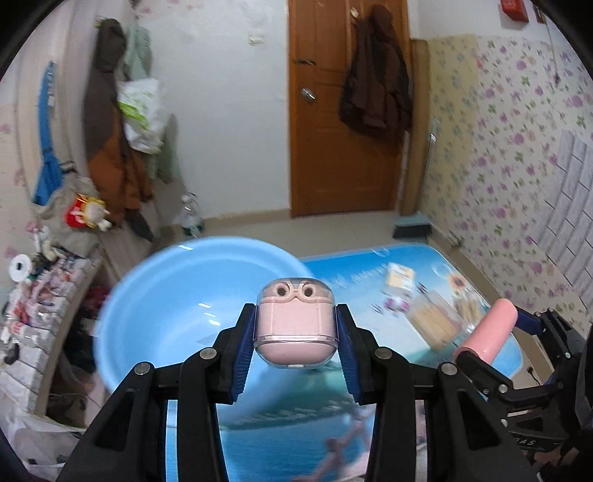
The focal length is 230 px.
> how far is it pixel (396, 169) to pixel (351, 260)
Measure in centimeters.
152.3 centimeters
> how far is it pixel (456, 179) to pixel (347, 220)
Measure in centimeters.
87.0 centimeters
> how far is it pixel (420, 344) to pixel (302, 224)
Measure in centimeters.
141.3 centimeters
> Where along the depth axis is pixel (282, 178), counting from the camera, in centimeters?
151.6 centimeters
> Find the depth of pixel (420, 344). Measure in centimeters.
26.5 centimeters
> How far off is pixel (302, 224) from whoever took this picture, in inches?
64.4 inches
